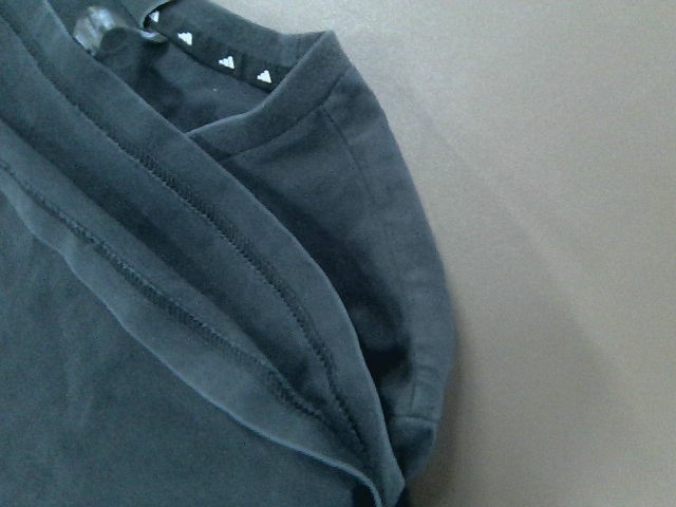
- What's the camera's distance to the spot at (x=531, y=487)? Answer in a sentence.
- The distance from the camera to the spot at (x=531, y=487) is 175 millimeters.
- What's the camera's distance to the spot at (x=226, y=278)? Answer in a sentence.
- The distance from the camera to the spot at (x=226, y=278) is 192 millimeters.
- What's the camera's distance to the spot at (x=149, y=166)? Answer in a sentence.
- The distance from the camera to the spot at (x=149, y=166) is 196 millimeters.
- What's the camera's distance to the spot at (x=420, y=36)? Answer in a sentence.
- The distance from the camera to the spot at (x=420, y=36) is 194 millimeters.
- What's the camera's distance to the spot at (x=326, y=102)? Answer in a sentence.
- The distance from the camera to the spot at (x=326, y=102) is 193 millimeters.
- What's the camera's distance to the spot at (x=222, y=434)? Answer in a sentence.
- The distance from the camera to the spot at (x=222, y=434) is 191 millimeters.
